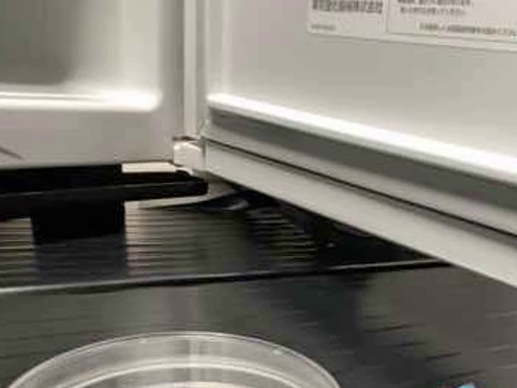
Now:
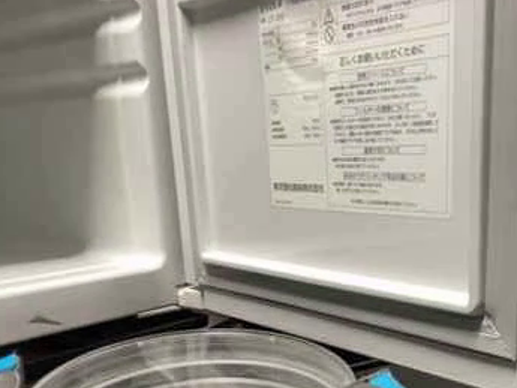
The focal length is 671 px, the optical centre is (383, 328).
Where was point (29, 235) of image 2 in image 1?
[2, 55]
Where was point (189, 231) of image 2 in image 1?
[195, 64]
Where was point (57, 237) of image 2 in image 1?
[35, 60]
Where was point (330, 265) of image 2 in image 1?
[376, 120]
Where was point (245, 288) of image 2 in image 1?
[257, 145]
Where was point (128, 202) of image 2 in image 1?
[121, 19]
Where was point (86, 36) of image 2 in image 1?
out of view
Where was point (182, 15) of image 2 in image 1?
out of view
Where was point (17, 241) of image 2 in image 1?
out of view
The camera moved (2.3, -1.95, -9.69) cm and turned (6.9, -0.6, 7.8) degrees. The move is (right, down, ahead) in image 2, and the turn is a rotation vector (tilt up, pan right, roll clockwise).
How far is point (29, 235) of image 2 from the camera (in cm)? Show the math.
In image 1: (2, 55)
Lens distortion: small
With the camera's turn undone = (2, 55) rotated by (-6.9, 0.6, -7.8) degrees = (-2, 197)
Disparity in y = 197 − 235 = -38 px
Pixels from centre = 197 − 328 = -131 px
Depth = (focal length × move down − pixels from centre × move ahead) ÷ disparity = (671 × (-1.95) − (-131) × (-9.69)) ÷ (-38) = (-1308.45 − 1269.39) ÷ (-38) = -2577.84 ÷ (-38) = 67.8 cm
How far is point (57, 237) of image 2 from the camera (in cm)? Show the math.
In image 1: (35, 60)
Lens distortion: small
With the camera's turn undone = (35, 60) rotated by (-6.9, 0.6, -7.8) degrees = (29, 197)
Disparity in y = 197 − 237 = -40 px
Pixels from centre = 197 − 328 = -131 px
Depth = (focal length × move down − pixels from centre × move ahead) ÷ disparity = (671 × (-1.95) − (-131) × (-9.69)) ÷ (-40) = (-1308.45 − 1269.39) ÷ (-40) = -2577.84 ÷ (-40) = 64.4 cm
